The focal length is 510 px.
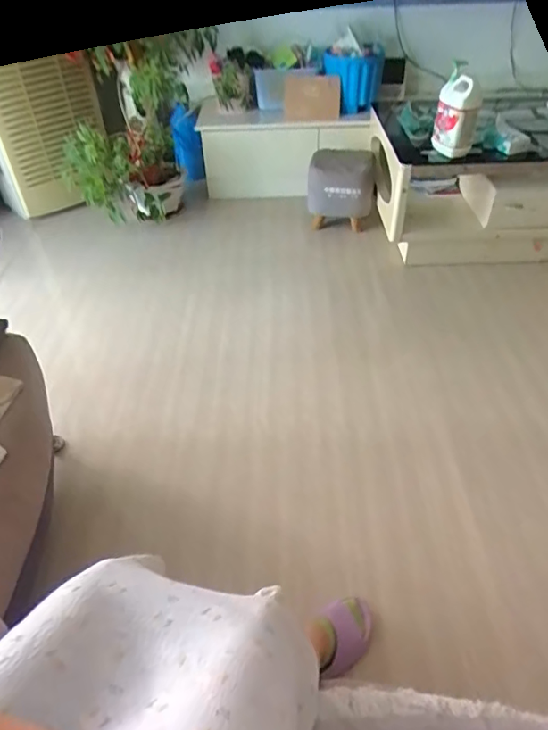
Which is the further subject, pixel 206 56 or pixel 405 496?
pixel 206 56

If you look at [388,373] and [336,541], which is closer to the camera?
[336,541]

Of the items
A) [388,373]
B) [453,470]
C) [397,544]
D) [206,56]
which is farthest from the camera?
[206,56]

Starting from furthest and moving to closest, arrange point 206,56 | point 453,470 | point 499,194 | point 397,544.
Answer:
1. point 206,56
2. point 499,194
3. point 453,470
4. point 397,544

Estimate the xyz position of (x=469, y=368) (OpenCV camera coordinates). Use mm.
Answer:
(603, 10, 1573)

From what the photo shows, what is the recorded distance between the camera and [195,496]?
51.46 inches

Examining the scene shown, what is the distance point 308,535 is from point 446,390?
0.597 meters

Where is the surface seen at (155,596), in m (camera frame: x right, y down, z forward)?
(-0.134, 0.263, 0.578)

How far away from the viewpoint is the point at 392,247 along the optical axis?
1.862 metres

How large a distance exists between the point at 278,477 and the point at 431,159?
111.5 cm

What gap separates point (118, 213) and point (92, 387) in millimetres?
829

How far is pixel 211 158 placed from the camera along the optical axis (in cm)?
202.6

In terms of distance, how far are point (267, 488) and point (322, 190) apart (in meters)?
1.201

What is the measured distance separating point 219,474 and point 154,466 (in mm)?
171

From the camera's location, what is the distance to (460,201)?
1.940 meters

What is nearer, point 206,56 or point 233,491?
point 233,491

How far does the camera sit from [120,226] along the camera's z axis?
2.022m

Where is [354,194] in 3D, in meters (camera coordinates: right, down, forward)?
(0.309, -0.650, 1.946)

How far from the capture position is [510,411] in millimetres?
1485

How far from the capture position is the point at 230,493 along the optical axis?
1305 millimetres

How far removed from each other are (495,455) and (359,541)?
0.452 metres

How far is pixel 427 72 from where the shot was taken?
7.877ft

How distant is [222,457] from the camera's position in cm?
135.3
